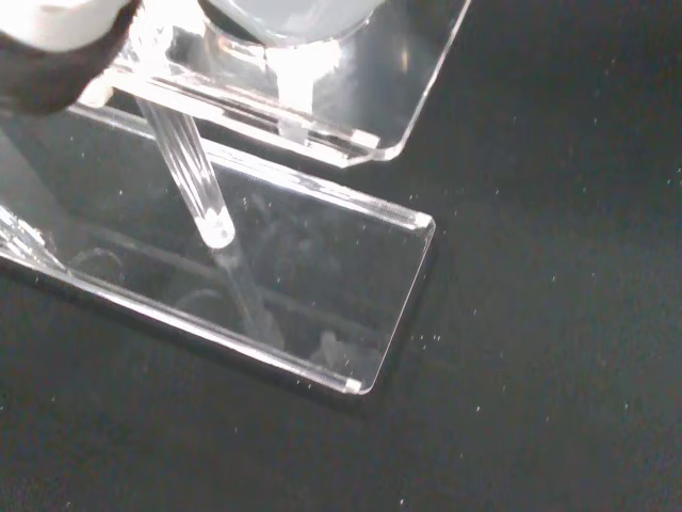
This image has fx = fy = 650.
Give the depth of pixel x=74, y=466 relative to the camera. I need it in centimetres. I'd say 28.6 cm.
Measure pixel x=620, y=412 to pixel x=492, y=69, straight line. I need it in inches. Just about 7.8 in.
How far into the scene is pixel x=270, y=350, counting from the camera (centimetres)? Roughly 30.4 cm from the viewpoint.
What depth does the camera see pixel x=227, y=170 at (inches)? It's 13.6 in away.
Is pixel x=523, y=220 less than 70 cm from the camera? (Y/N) Y
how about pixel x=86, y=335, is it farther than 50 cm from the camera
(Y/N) N
